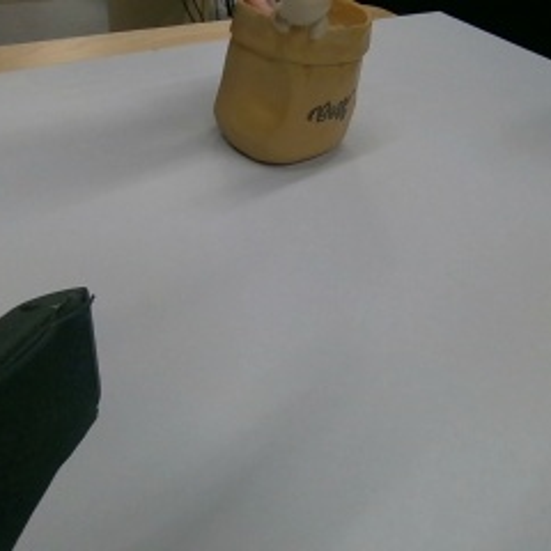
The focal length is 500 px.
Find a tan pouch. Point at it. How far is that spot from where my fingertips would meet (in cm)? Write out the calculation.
Where the fingertips would meet: at (328, 304), depth ≈ 11.2 cm
Tan pouch: at (290, 74), depth ≈ 25.3 cm
Ahead = object depth − fingertip depth = 25.3 − 11.2 = 14.1 cm
Right of the fingertips ≈ -0.6 cm
Down from the fingertips ≈ -10.9 cm
Distance = √(ahead² + right² + down²) = √(14.1² + (-0.6)² + (-10.9)²) = 17.8 cm
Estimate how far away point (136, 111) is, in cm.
31.6
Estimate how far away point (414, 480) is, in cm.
16.1
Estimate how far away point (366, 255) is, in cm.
24.3
